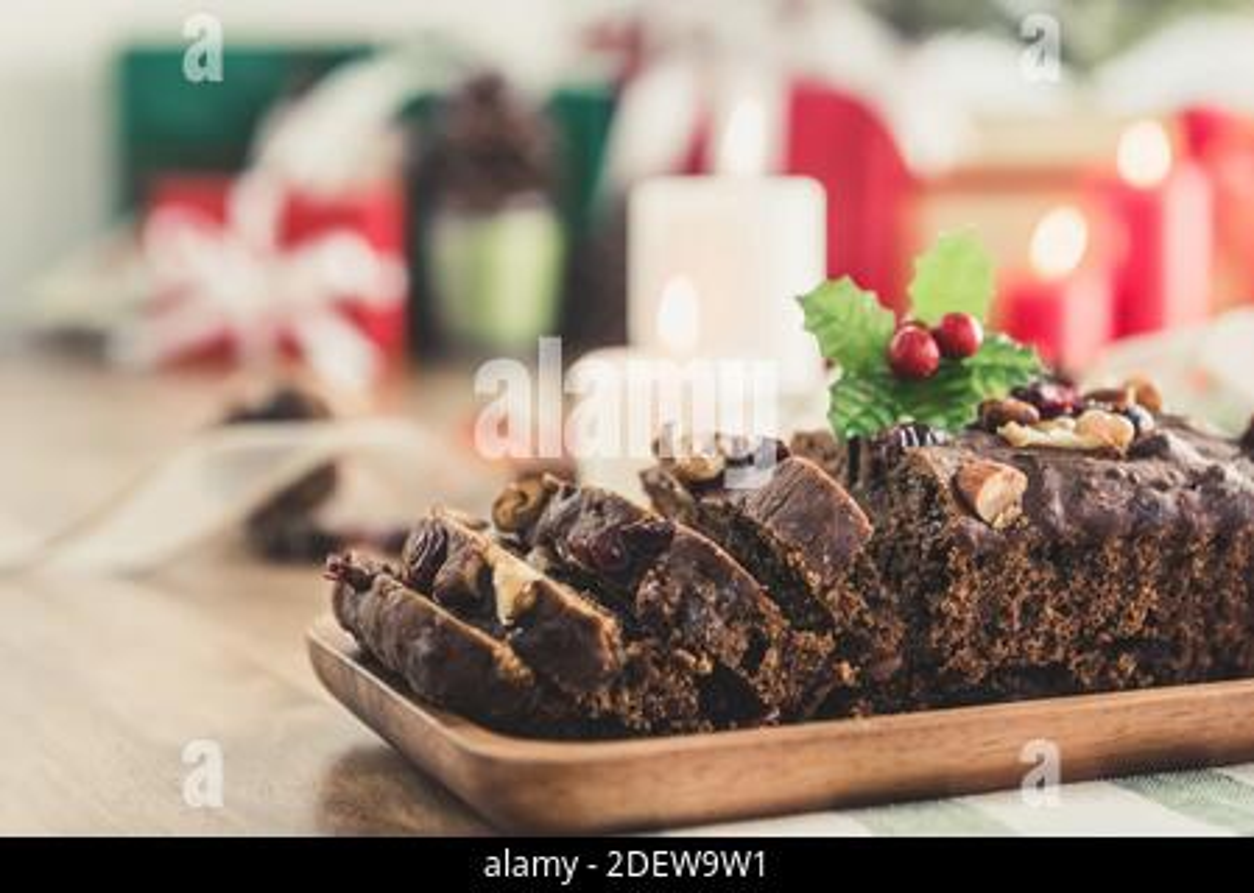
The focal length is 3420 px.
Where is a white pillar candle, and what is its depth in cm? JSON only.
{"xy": [727, 269], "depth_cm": 107.0}
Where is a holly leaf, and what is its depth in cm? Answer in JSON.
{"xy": [931, 394], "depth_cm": 83.1}
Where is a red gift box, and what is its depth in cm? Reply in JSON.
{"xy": [300, 233], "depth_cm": 172.3}
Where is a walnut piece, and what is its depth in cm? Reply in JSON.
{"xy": [1073, 433], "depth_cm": 82.0}
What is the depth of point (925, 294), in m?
0.86
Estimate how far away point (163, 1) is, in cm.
190.9
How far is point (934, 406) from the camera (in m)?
0.83
